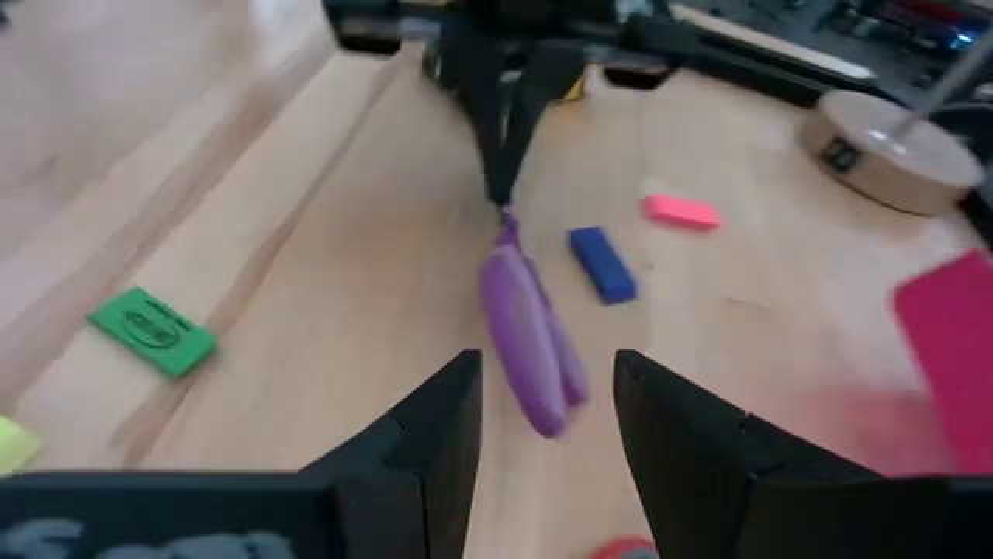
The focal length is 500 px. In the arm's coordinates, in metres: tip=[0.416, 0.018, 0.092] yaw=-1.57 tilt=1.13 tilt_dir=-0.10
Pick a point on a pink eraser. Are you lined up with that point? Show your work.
Pink eraser: pixel (674, 210)
Spot straight below the gripper: (467, 520)
Error right in the picture ≈ 0.124 m
Error up in the picture ≈ 0.195 m
Picture right, in the arm's axes = (cos(yaw), sin(yaw)) = (cos(-1.57), sin(-1.57)) = (0.001, -1.000)
Picture up, in the arm's axes = (-sin(yaw), cos(yaw)) = (1.000, 0.001)
Move = error right × picture right + error up × picture up = 0.124 × (0.001, -1.000) + 0.195 × (1.000, 0.001) = (0.195, -0.124) m
Goal = tip + move = (0.416, 0.018) + (0.195, -0.124) = (0.611, -0.106) m
Distance to move = √(0.195² + (-0.124)²) = 0.231 m
Lined up (within 0.02 m)? 0.231 ≥ 0.02, so no
